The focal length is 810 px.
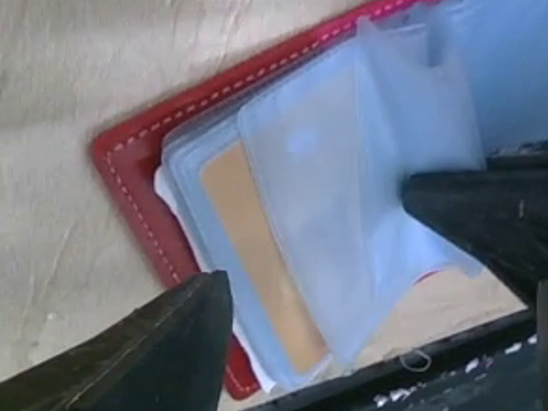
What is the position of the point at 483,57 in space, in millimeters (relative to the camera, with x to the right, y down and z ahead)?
(56, -40, 209)

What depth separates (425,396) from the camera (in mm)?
299

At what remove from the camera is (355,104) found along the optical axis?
202 mm

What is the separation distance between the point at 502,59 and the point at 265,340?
10.1 cm

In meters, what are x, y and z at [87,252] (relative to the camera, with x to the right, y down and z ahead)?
(-0.043, 0.011, 0.203)

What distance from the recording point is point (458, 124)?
21.6cm

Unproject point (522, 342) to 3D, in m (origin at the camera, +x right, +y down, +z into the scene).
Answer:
(0.099, 0.054, 0.311)

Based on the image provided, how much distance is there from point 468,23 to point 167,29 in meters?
0.076

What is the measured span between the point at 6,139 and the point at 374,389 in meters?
0.161

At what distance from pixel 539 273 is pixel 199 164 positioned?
9.3cm

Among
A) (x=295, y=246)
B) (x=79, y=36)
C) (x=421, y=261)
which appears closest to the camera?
(x=79, y=36)

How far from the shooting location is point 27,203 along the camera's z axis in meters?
0.188

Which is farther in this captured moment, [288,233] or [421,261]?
[421,261]

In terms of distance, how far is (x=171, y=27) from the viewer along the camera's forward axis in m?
0.178

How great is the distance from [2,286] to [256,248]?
0.058 m

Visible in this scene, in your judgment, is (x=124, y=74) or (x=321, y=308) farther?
(x=321, y=308)

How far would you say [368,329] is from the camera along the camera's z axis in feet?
0.819

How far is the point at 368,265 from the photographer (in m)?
0.234

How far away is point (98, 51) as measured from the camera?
175 mm

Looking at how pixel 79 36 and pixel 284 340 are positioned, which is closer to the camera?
pixel 79 36

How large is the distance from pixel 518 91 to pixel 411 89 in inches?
1.46

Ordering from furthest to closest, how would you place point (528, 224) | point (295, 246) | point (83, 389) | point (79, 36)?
point (295, 246)
point (528, 224)
point (79, 36)
point (83, 389)

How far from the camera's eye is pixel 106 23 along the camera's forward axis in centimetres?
17.2
